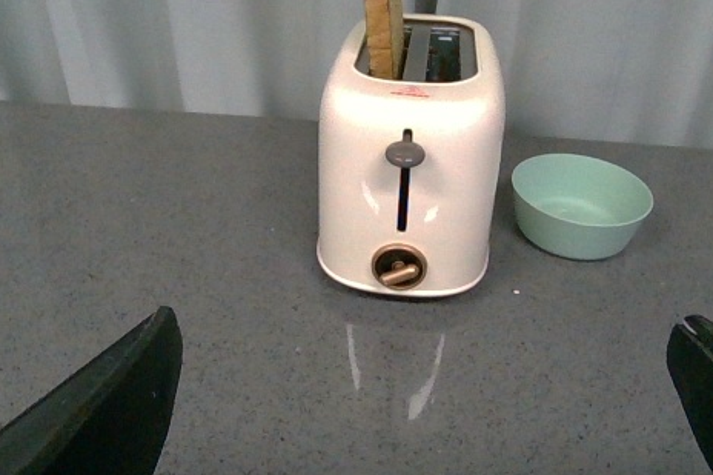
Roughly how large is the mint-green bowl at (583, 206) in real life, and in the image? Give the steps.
Actual size ~ 11.3 cm
Edges: (515, 206), (652, 206)
Apparent size = 652 - 515 = 137 px
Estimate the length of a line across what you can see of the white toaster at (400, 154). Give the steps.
Actual size ~ 11.9 cm
Edges: (320, 152), (498, 157)
Apparent size = sqrt((498 - 320)**2 + (157 - 152)**2) = 178 px
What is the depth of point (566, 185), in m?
0.589
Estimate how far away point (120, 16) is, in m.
0.712
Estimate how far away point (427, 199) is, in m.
0.401
